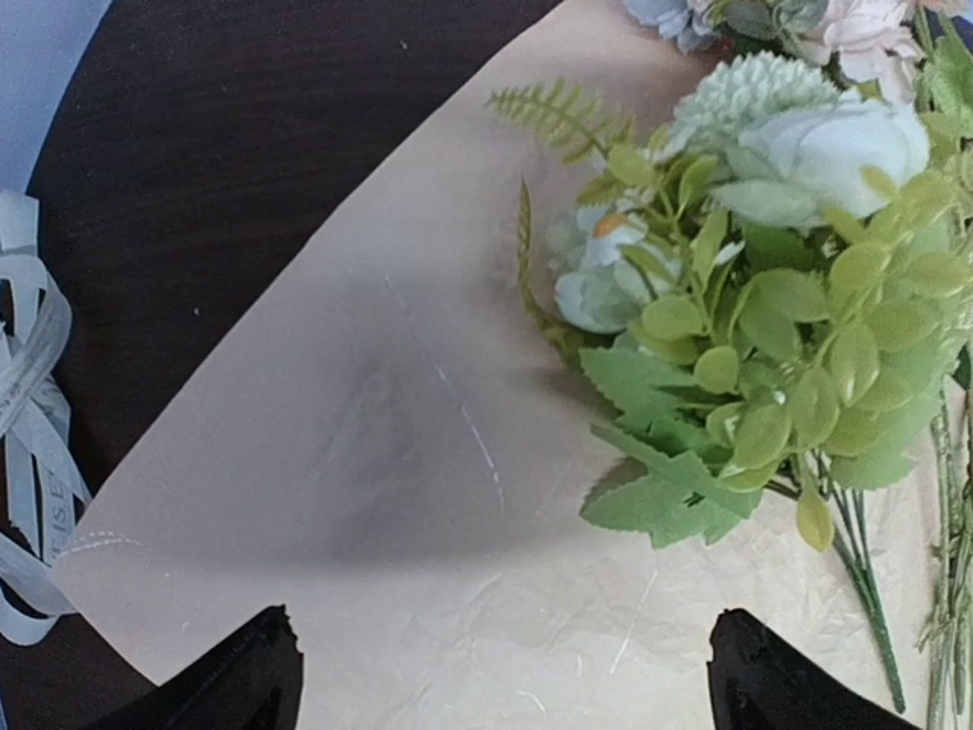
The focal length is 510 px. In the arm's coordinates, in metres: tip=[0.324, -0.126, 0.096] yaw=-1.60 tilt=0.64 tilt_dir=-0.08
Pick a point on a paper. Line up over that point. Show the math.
Paper: at (376, 463)
Spot straight below the gripper: (494, 580)
Offset right in the picture ≈ -0.043 m
Offset up in the picture ≈ 0.041 m
Picture right, in the arm's axes = (cos(yaw), sin(yaw)) = (cos(-1.60), sin(-1.60)) = (-0.029, -1.000)
Picture up, in the arm's axes = (-sin(yaw), cos(yaw)) = (1.000, -0.029)
Move = offset right · picture right + offset up · picture up = -0.043 · (-0.029, -1.000) + 0.041 · (1.000, -0.029) = (0.042, 0.042) m
New position = tip + move = (0.324, -0.126) + (0.042, 0.042) = (0.366, -0.084) m
Length of the move = √(0.042² + 0.042²) = 0.059 m
Lined up already (within 0.02 m)? 0.059 ≥ 0.02, so no
